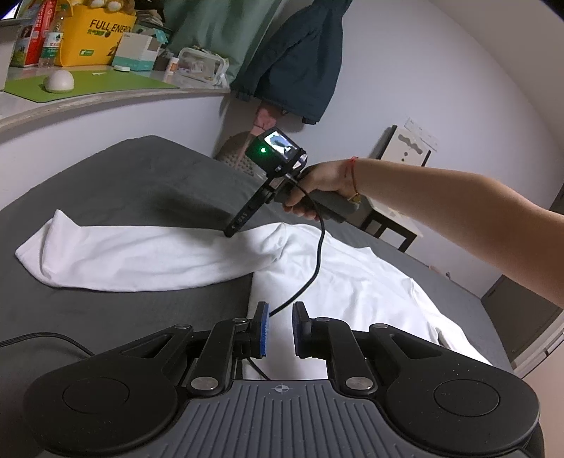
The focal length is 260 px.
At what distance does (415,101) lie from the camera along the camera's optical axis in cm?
149.1

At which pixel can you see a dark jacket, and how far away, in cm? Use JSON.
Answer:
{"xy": [299, 60], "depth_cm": 111.5}

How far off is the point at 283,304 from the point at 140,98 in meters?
0.678

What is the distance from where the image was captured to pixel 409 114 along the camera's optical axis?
154.3cm

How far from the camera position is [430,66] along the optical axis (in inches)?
52.48

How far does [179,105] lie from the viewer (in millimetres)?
840

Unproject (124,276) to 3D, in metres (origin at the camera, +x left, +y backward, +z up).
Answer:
(0.186, -0.274, -0.036)

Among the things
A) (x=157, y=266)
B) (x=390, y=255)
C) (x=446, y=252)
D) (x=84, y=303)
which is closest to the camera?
(x=84, y=303)

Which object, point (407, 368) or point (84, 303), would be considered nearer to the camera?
point (407, 368)

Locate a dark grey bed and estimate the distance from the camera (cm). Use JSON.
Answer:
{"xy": [116, 183], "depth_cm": 40.7}

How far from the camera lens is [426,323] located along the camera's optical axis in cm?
51.2

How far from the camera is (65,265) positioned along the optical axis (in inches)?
9.38

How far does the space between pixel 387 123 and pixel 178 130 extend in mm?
1390

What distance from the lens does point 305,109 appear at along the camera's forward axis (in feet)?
4.255

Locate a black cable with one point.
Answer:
[318, 265]

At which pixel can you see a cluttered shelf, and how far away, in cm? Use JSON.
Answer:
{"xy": [105, 95], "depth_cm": 42.9}

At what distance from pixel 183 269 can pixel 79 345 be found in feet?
0.526

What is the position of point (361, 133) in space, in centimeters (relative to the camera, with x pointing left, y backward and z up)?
(-56.9, -166.4, 79.1)

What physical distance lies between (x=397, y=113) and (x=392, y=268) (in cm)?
145.2

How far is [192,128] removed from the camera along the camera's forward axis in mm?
1104

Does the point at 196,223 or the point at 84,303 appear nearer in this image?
the point at 84,303

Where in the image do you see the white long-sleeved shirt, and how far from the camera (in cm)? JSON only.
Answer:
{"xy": [338, 278], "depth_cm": 49.9}
